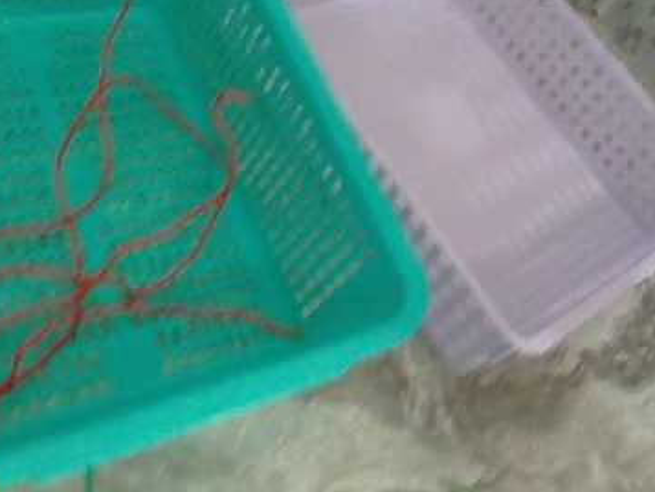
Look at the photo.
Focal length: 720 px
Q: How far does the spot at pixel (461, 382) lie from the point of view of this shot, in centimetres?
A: Roughly 46.9 centimetres
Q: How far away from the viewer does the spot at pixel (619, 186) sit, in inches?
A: Roughly 23.1 inches
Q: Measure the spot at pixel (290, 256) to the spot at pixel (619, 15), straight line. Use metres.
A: Roughly 0.558 metres
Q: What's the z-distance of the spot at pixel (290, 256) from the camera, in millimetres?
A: Roughly 438 millimetres
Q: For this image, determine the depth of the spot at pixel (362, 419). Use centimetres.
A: Roughly 43.5 centimetres
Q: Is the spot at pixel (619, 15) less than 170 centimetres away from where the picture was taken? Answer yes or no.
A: Yes
